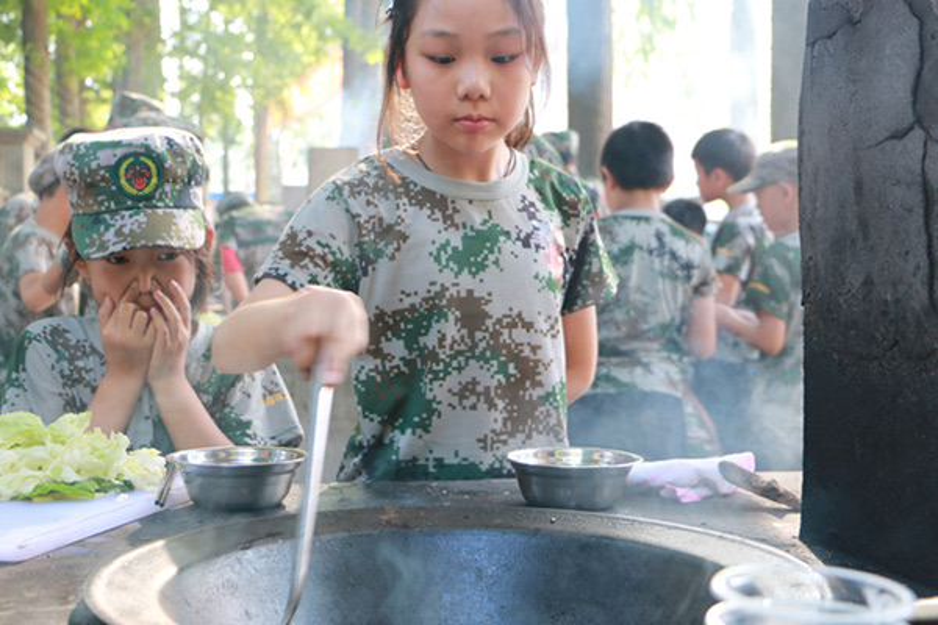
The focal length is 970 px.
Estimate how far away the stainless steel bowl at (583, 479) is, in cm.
191.2
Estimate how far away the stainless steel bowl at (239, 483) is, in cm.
191.0
